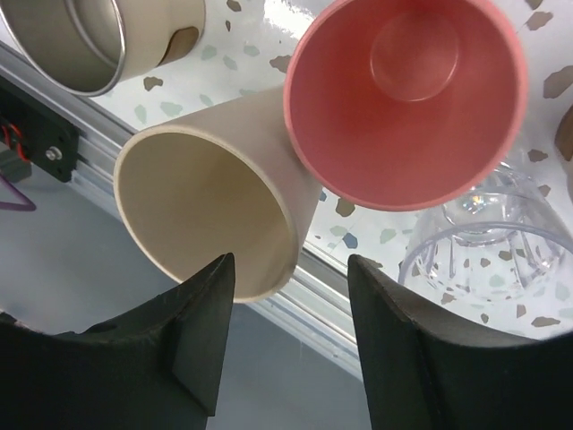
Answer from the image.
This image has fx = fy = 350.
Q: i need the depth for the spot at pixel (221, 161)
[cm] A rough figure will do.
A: about 20 centimeters
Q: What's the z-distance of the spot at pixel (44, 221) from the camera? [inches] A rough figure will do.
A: about 17 inches
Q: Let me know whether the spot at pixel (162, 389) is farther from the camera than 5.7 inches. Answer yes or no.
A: no
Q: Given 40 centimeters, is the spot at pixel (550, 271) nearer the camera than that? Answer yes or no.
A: yes
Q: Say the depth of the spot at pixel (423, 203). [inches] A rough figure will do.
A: about 5 inches
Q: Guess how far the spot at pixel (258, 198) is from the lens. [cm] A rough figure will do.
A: about 20 centimeters
